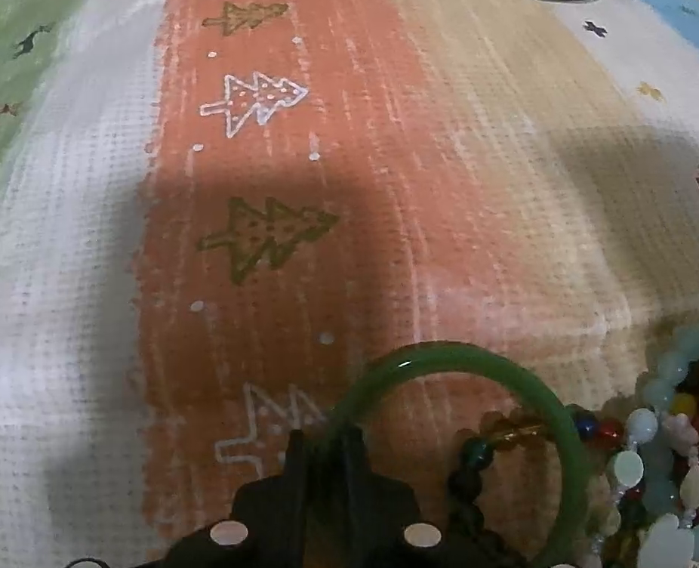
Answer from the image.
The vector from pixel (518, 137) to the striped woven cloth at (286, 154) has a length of 8.8 centimetres.
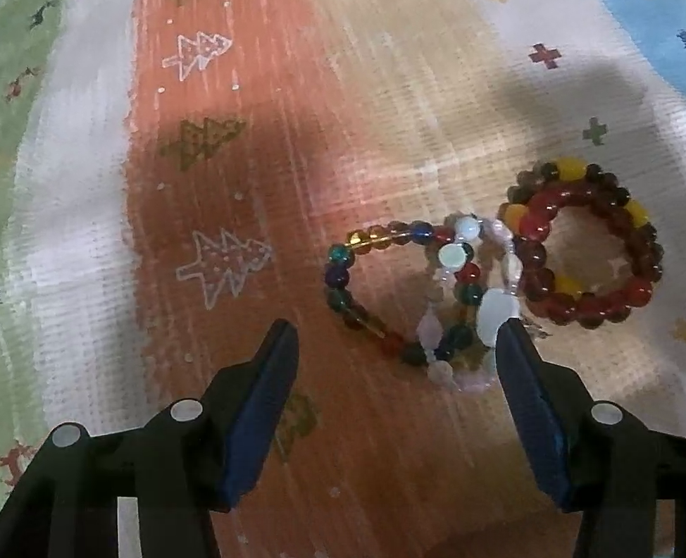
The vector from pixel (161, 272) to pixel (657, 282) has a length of 22.5 centimetres.
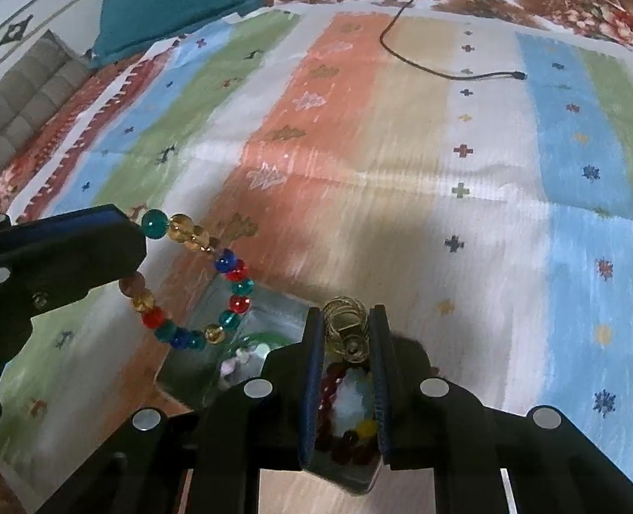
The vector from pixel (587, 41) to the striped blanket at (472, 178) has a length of 47.1 centimetres.
